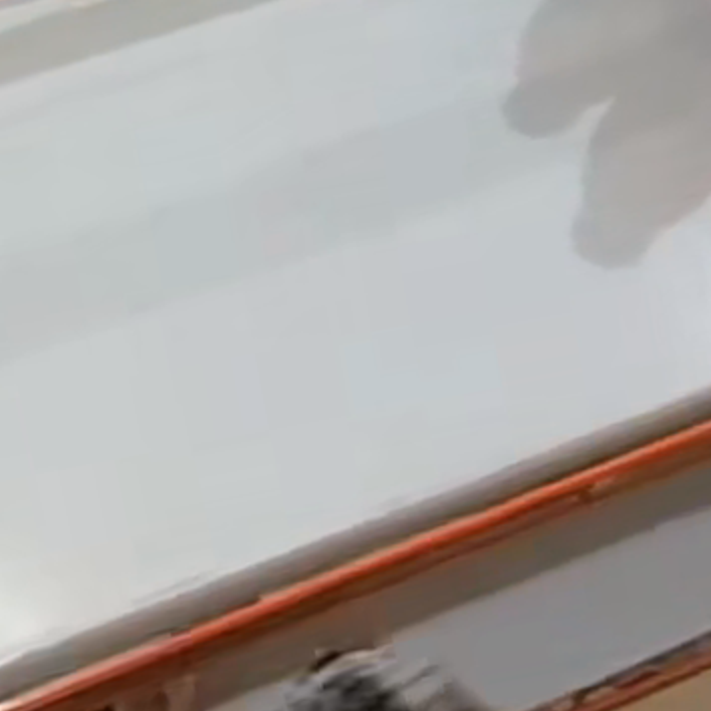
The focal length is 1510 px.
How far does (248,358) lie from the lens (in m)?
0.61

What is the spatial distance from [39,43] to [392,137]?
0.509 ft

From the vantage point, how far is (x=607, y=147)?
642 millimetres

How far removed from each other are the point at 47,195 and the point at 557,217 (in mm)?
205

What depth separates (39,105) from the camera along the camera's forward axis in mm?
630

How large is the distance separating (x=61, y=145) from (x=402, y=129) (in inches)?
5.49

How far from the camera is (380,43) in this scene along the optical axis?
2.180ft

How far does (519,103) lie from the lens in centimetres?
65.1

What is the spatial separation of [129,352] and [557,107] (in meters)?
0.21

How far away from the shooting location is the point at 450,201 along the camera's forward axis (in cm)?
61.7

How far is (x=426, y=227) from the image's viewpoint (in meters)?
0.61

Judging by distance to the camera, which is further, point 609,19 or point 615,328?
point 609,19

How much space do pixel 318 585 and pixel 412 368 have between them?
0.310 feet

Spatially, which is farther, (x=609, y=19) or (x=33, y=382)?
(x=609, y=19)

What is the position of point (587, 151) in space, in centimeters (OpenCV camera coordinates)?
(9.6, -8.3, 63.9)

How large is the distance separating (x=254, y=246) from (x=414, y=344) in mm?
76

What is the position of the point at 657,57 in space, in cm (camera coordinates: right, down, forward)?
(13.1, -12.9, 67.7)

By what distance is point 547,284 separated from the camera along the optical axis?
60.2 cm

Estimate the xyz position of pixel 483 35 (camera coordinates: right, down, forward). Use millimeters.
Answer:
(55, -138, 673)

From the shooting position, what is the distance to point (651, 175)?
0.63 meters

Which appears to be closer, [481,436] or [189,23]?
[481,436]
